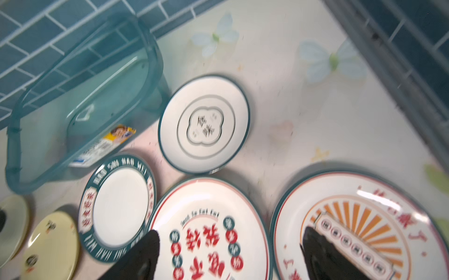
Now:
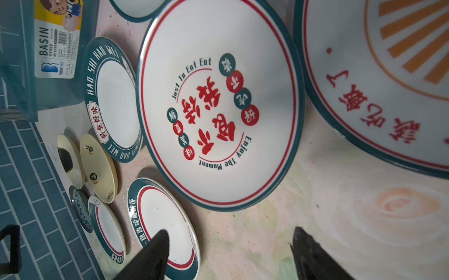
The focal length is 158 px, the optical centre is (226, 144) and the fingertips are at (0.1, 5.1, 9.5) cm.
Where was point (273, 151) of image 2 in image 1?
out of view
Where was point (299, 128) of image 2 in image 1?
out of view
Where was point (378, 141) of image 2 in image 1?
out of view
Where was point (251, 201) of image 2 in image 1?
out of view
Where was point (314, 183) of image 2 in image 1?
out of view
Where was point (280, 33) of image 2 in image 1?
[263, 229]
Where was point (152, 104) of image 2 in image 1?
[161, 223]
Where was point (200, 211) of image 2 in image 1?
out of view
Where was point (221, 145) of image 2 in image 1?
[210, 277]
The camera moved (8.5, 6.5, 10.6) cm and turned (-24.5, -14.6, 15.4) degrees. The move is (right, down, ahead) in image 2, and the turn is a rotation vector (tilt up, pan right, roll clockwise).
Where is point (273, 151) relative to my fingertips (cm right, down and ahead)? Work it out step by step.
Match in image 1: out of view, so can't triangulate
Depth by eye ≈ 14.4 cm
Right of the camera ≈ 4.4 cm
Down from the camera ≈ 0.5 cm
Offset = (right, down, depth) − fingertips = (4.4, 0.5, 14.4) − (0.1, 5.1, 9.5) = (4.3, -4.6, 4.9) cm
Between the fingers? no
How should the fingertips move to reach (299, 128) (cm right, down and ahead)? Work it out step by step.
Match in image 1: out of view, so can't triangulate
Depth by eye ≈ 12.3 cm
Right of the camera = (x − centre x) × depth / focal length = (299 − 226) × 12.3 / 158 = 5.7 cm
Down from the camera = (y − centre y) × depth / focal length = (128 − 144) × 12.3 / 158 = -1.2 cm
Offset = (right, down, depth) − fingertips = (5.7, -1.2, 12.3) − (0.1, 5.1, 9.5) = (5.6, -6.3, 2.8) cm
Between the fingers? no
